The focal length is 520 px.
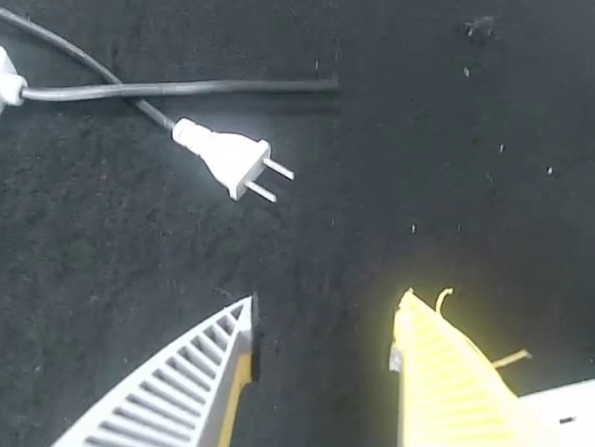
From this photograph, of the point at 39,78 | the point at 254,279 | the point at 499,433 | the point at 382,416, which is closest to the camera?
the point at 499,433

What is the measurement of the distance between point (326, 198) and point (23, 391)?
0.13 m

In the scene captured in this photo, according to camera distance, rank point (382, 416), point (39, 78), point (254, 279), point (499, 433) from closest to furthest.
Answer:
point (499, 433), point (382, 416), point (254, 279), point (39, 78)

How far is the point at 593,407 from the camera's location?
0.17m

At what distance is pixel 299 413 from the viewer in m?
0.18

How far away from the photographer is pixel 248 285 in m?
0.20

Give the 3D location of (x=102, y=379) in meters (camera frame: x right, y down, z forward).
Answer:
(-0.068, 0.055, 0.184)

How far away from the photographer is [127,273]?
20.3 centimetres

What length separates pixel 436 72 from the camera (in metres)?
0.26

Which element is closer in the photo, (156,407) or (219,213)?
(156,407)

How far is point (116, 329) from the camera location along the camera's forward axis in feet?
0.63

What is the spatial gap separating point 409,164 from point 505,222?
0.05m

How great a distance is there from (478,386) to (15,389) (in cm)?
16.0

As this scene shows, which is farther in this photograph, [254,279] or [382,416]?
[254,279]

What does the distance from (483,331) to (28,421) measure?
164mm

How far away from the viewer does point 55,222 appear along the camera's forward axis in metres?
0.21

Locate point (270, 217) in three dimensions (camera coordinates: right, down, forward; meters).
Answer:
(-0.011, -0.003, 0.216)

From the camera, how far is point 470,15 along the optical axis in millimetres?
276

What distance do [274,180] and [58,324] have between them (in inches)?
3.94

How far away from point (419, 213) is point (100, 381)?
5.44 inches

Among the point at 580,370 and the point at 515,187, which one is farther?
the point at 515,187

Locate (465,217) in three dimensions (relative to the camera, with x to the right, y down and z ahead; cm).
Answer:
(7.1, -0.3, 21.8)

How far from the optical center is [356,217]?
0.712ft
